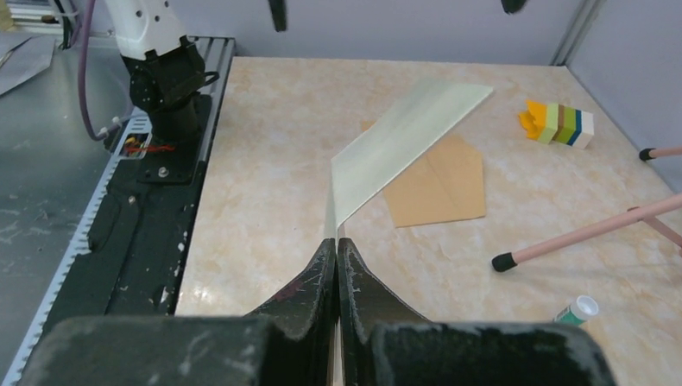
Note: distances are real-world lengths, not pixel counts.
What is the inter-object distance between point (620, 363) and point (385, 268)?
0.874ft

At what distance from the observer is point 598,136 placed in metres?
0.645

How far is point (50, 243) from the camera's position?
430 mm

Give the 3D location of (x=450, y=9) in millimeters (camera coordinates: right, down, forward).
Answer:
(223, -375, 755)

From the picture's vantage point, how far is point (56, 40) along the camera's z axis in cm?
71.3

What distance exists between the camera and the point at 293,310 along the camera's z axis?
0.259 ft

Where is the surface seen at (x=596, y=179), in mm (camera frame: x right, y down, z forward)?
(400, -22, 570)

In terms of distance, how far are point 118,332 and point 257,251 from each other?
42.5cm

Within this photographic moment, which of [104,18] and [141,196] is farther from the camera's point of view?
[104,18]

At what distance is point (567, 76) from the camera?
776 millimetres

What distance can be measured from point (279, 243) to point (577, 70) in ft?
2.489

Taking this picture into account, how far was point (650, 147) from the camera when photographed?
0.626 meters

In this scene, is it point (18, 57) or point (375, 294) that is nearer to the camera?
point (375, 294)

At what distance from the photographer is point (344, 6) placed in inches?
29.11

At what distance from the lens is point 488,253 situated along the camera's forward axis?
466mm

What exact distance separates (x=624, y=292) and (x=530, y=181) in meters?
0.189

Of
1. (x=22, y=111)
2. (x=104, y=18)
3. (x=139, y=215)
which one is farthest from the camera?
(x=104, y=18)

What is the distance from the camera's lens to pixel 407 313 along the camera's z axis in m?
0.076

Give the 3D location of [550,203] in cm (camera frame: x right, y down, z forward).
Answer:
(30.2, 1.5, 53.0)

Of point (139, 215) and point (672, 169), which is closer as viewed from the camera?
point (139, 215)

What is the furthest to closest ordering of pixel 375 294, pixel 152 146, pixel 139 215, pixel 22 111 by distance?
pixel 22 111 > pixel 152 146 > pixel 139 215 > pixel 375 294

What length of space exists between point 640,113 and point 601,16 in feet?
0.754

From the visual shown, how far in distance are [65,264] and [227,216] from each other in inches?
7.10
